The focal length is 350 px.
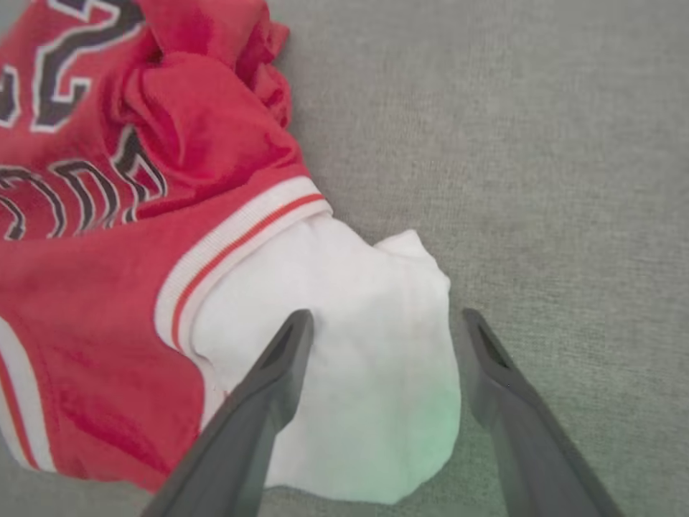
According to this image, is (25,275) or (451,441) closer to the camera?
(451,441)

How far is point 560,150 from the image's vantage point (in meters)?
0.153

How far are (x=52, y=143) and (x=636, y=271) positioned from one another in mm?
238

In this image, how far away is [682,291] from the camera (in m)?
0.124

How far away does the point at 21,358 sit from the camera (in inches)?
5.71

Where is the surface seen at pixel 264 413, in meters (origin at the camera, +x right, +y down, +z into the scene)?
(-0.016, 0.032, 0.075)

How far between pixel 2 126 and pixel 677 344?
286 mm

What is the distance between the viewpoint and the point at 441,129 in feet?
0.558

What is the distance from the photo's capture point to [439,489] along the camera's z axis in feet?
0.414

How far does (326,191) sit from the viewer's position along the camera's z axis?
172mm

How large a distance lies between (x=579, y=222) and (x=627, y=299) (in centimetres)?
3.6

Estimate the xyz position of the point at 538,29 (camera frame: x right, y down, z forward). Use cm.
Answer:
(10.7, -12.8, 18.5)

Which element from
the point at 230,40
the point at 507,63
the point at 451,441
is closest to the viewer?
the point at 451,441

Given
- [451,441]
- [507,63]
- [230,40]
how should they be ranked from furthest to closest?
[507,63] → [230,40] → [451,441]

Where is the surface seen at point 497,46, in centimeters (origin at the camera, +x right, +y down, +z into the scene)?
(8.3, -11.6, 18.5)

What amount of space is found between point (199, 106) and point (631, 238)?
17.6cm

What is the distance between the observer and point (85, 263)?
0.141 metres

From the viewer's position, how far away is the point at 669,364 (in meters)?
0.118

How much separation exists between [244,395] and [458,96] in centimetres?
16.9

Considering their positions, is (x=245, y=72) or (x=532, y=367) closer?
(x=532, y=367)

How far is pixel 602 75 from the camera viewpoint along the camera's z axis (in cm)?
16.5

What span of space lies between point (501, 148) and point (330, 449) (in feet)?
0.474

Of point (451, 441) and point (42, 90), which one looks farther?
point (42, 90)
